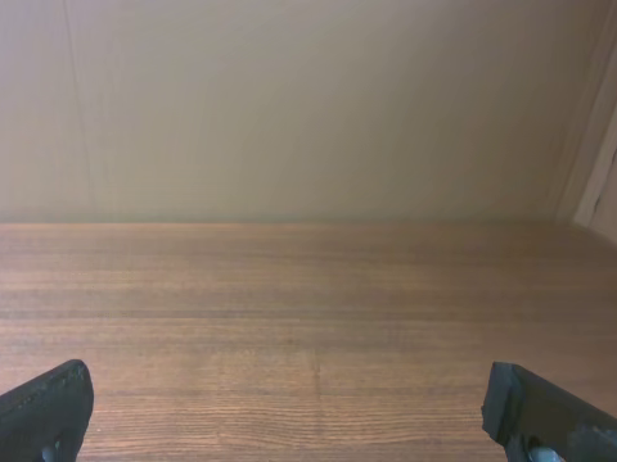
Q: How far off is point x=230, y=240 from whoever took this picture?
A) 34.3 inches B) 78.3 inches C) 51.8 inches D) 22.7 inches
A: D)
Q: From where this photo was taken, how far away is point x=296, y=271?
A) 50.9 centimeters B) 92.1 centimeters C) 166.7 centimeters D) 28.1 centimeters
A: A)
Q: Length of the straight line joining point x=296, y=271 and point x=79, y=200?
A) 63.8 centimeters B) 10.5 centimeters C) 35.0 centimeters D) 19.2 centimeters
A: C)
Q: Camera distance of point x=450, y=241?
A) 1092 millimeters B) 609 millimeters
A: B)
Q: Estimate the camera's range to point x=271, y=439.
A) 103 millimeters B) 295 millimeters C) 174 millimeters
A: B)
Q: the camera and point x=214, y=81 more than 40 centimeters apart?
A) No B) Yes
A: B)
